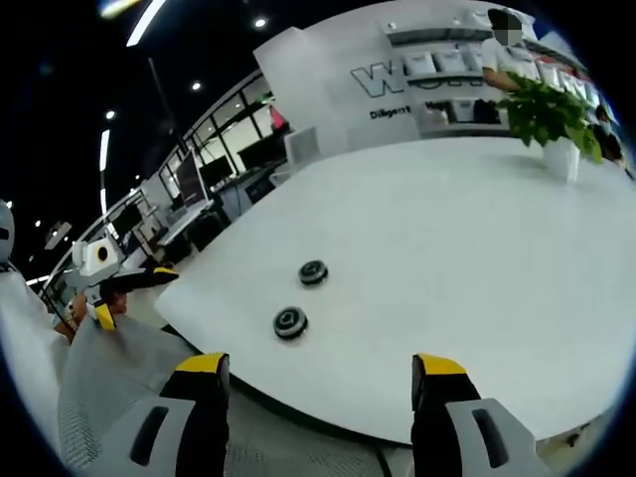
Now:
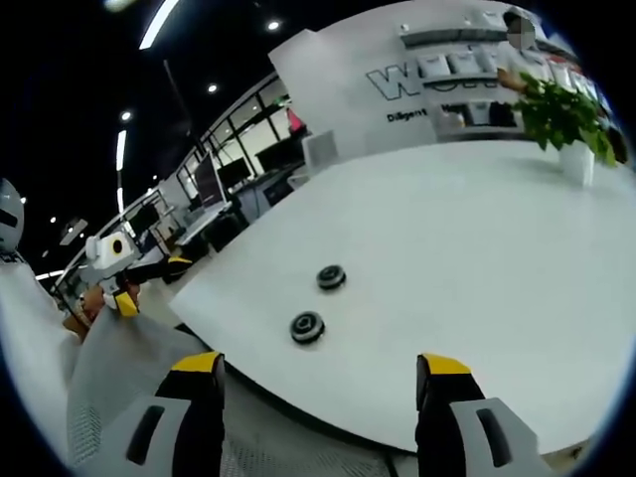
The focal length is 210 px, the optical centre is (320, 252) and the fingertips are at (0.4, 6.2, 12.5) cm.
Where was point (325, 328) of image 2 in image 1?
[308, 323]
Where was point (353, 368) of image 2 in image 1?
[338, 363]
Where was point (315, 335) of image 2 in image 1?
[298, 330]
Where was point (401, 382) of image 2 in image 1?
[390, 377]
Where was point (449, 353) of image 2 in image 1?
[443, 353]
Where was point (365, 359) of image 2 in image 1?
[349, 354]
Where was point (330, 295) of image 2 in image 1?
[312, 290]
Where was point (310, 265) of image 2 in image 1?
[292, 261]
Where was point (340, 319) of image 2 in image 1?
[323, 314]
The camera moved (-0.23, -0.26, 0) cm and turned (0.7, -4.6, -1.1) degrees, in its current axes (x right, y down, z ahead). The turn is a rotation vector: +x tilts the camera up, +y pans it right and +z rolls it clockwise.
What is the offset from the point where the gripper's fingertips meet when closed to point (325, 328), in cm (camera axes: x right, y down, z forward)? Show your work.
Match in image 1: (308, 323)
Lens distortion: small
Corrected for the turn = (308, 323) rotated by (-0.7, 4.6, 1.1) degrees = (323, 326)
Disparity in x = 323 − 325 = -2 px, too small to triangulate
Depth ≈ 25.0 cm
Right of the camera ≈ 0.5 cm
Down from the camera ≈ 9.4 cm
Offset = (right, down, depth) − fingertips = (0.5, 9.4, 25.0) − (0.4, 6.2, 12.5) = (0.1, 3.2, 12.5) cm
Is that point where the fingertips would close? no
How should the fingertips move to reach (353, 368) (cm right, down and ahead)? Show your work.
Match in image 1: (338, 363)
Lens distortion: too large to triangulate
Depth ≈ 19.1 cm
Right of the camera ≈ 3.3 cm
Down from the camera ≈ 11.9 cm
Offset = (right, down, depth) − fingertips = (3.3, 11.9, 19.1) − (0.4, 6.2, 12.5) = (2.9, 5.7, 6.6) cm
Is that point where the fingertips would close? no
